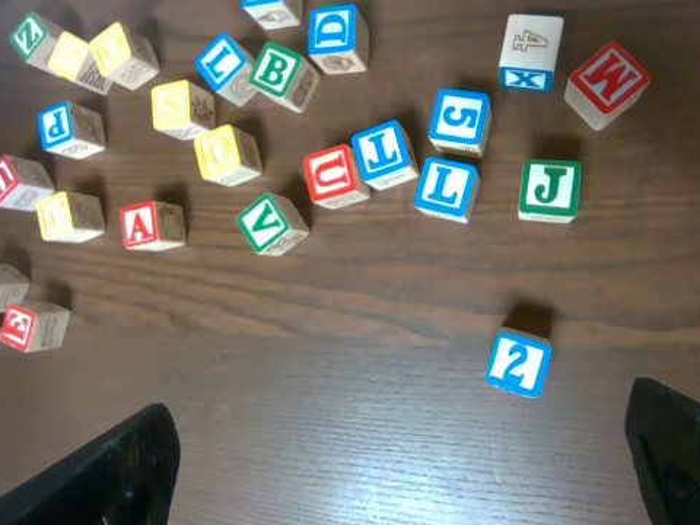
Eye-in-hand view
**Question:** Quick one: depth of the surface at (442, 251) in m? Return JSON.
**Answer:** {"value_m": 0.295}

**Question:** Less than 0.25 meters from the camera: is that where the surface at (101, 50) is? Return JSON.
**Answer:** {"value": false}

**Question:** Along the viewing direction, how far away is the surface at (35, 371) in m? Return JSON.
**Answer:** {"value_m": 0.406}

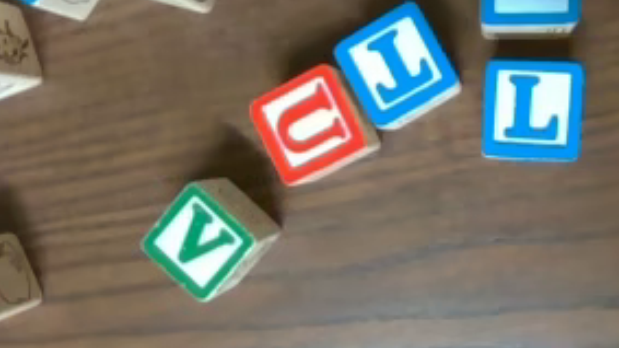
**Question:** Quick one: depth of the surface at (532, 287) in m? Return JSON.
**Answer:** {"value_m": 0.243}

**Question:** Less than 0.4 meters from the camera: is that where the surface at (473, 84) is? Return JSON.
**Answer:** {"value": true}

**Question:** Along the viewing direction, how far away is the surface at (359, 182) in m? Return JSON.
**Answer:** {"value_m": 0.258}

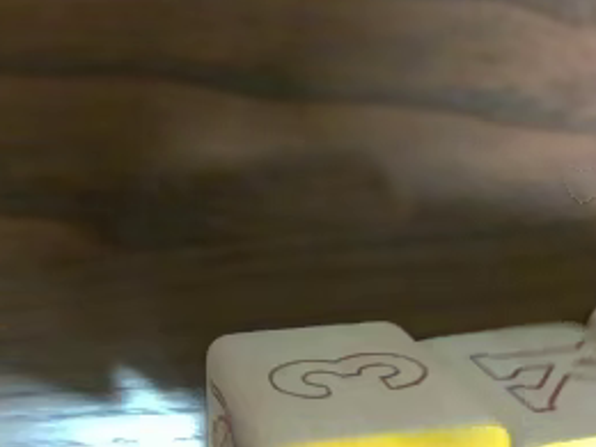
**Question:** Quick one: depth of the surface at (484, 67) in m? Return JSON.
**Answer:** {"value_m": 0.110}

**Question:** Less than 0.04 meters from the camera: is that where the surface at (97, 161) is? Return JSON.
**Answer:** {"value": false}

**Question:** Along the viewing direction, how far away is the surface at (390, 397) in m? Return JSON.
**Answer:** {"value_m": 0.092}

